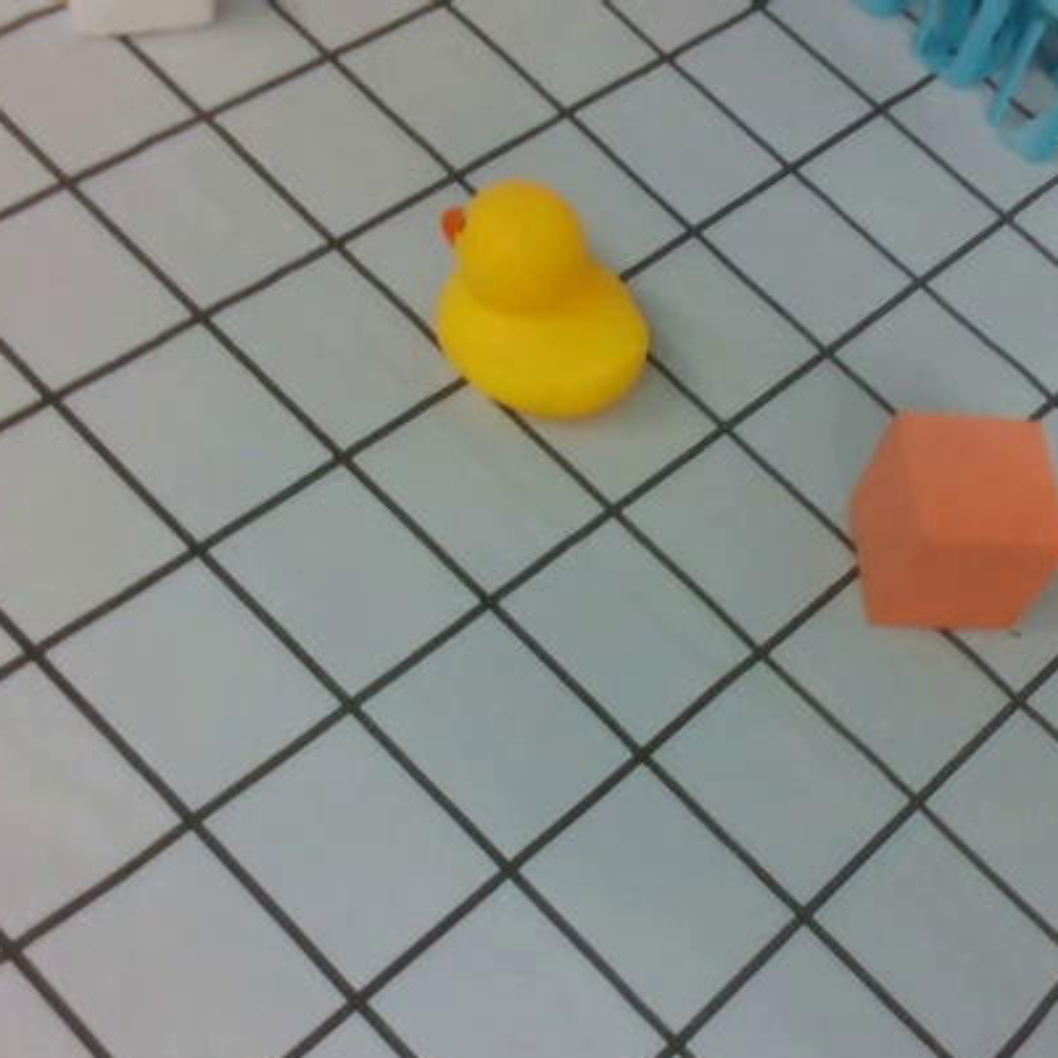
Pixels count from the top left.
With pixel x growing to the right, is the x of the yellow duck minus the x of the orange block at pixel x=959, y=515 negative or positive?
negative
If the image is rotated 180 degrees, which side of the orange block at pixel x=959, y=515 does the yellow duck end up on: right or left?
right
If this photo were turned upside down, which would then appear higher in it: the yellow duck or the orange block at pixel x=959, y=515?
the orange block
